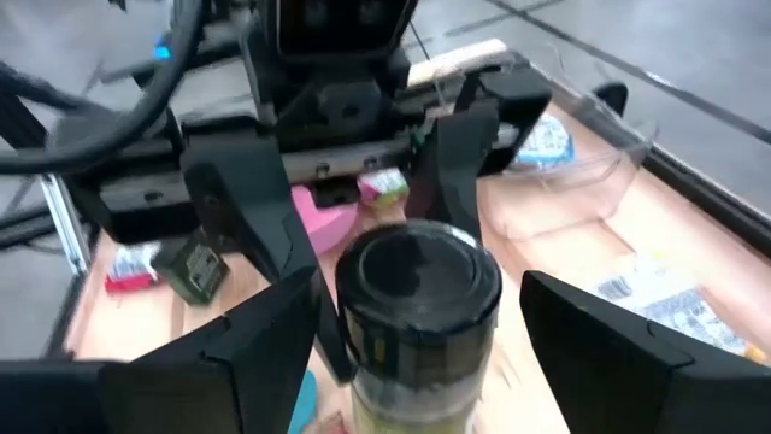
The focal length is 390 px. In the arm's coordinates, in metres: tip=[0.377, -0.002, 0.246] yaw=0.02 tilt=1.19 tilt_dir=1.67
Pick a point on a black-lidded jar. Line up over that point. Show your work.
Black-lidded jar: at (416, 273)
Going straight down, the gripper lands at: (423, 285)
Gap right in the image ≈ -0.002 m
Gap up in the image ≈ -0.001 m
Image right, in the arm's axes = (cos(yaw), sin(yaw)) = (cos(0.02), sin(0.02)) = (1.000, 0.020)
Image up, in the arm's axes = (-sin(yaw), cos(yaw)) = (-0.020, 1.000)
Move = gap right × image right + gap up × image up = -0.002 × (1.000, 0.020) + (-0.001) × (-0.020, 1.000) = (-0.002, -0.001) m
Target = tip + move = (0.377, -0.002) + (-0.002, -0.001) = (0.375, -0.003) m
Length of the move = √((-0.002)² + (-0.001)²) = 0.002 m
Already lined up (within 0.02 m)? 0.002 < 0.02, so yes
